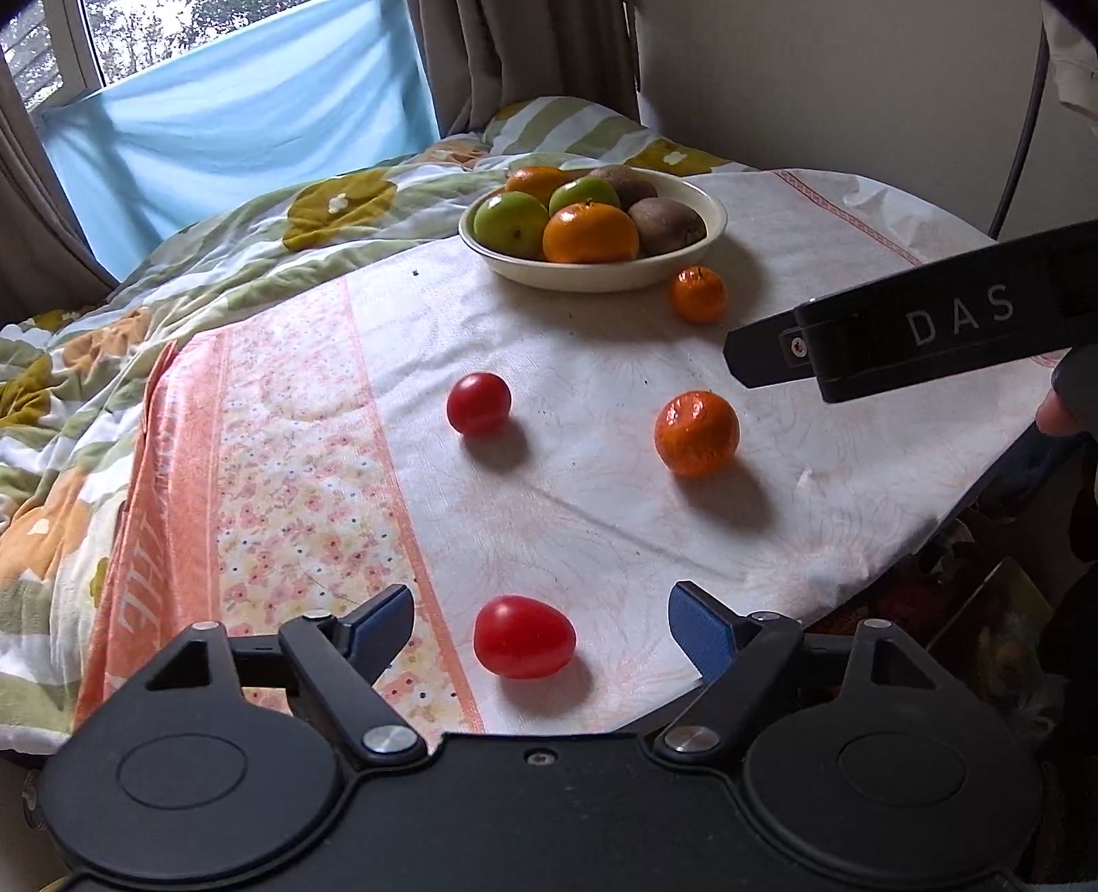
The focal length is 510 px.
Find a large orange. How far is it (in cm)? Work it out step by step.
Position in the image: (695, 435)
Edges: (696, 391), (696, 477)
Apparent size = 477 - 391 = 86 px
Actual size ≈ 3.8 cm
Distance from the camera = focal length · actual size / apparent size = 510 · 3.8 / 86 = 22.5 cm
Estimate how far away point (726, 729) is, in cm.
6.3
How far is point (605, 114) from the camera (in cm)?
100.1
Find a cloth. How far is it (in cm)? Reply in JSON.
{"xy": [489, 53], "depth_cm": 96.9}
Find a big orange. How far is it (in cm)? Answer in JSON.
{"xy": [539, 181], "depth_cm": 36.0}
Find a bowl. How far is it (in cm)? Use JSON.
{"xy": [635, 274], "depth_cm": 29.6}
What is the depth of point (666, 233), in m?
0.31
